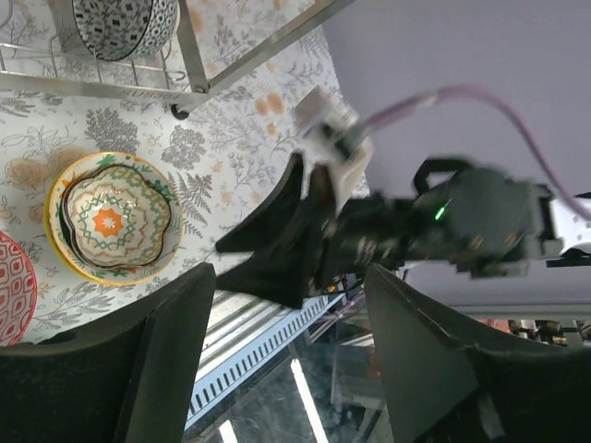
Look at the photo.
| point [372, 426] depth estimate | 27 inches |
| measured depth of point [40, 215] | 13 inches |
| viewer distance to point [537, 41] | 25 inches |
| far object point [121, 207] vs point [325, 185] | point [121, 207] |
